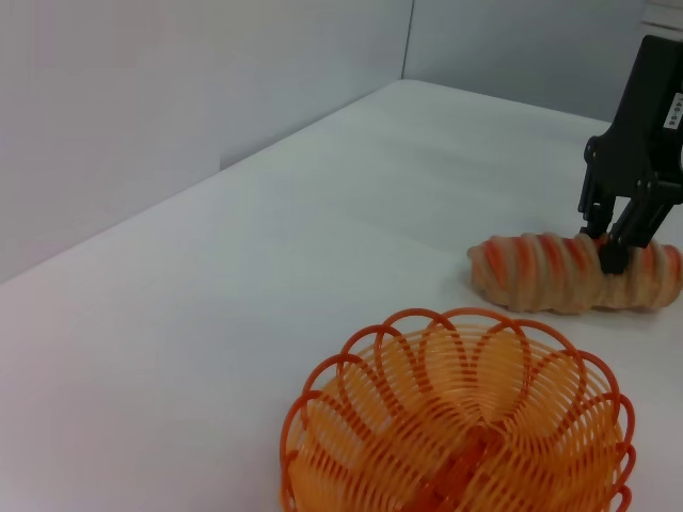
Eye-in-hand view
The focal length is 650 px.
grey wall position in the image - column 161, row 96
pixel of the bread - column 534, row 272
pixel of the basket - column 459, row 428
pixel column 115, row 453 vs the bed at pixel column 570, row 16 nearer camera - bed not found
